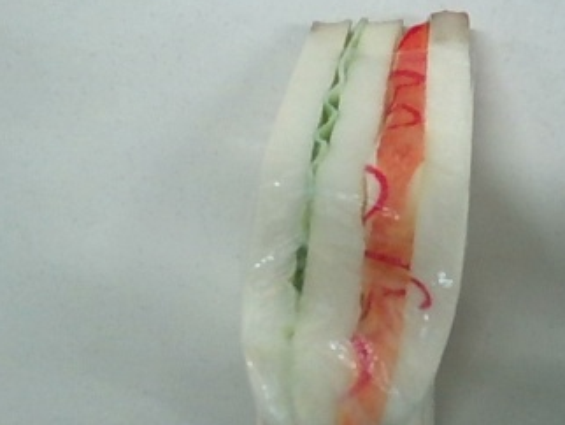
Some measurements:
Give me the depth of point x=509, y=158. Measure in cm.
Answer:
20.1 cm.
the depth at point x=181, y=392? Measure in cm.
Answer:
25.0 cm.
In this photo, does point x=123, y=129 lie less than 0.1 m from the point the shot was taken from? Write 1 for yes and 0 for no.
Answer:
0
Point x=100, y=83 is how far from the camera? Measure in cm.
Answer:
23.2 cm.
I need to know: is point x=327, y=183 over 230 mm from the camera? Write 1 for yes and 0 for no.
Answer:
0
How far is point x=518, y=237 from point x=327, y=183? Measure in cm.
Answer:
9.0 cm.
